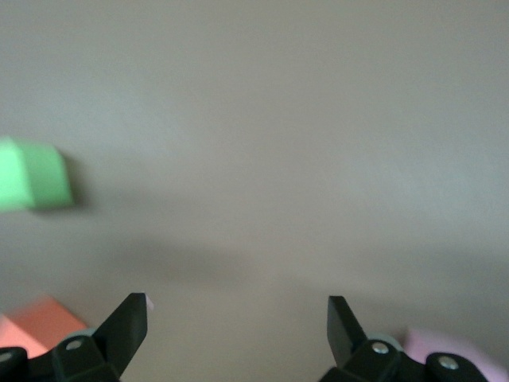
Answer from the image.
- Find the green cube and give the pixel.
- (32, 174)
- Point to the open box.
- No open box in view, so I can't say.
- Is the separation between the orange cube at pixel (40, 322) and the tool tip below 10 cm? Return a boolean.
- false
